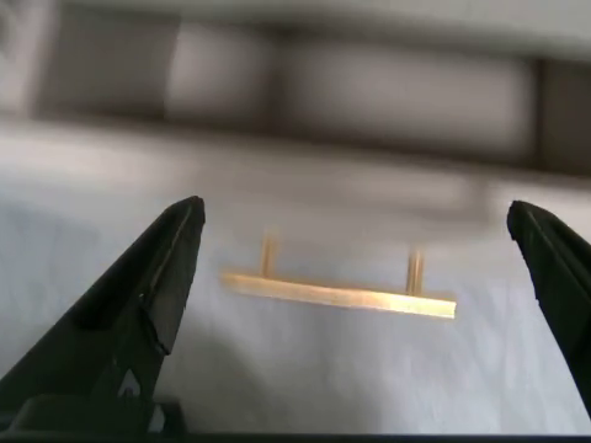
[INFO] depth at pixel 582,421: 616 millimetres.
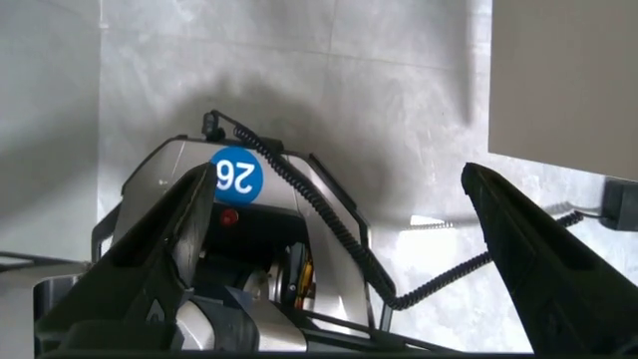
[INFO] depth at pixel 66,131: 749 millimetres.
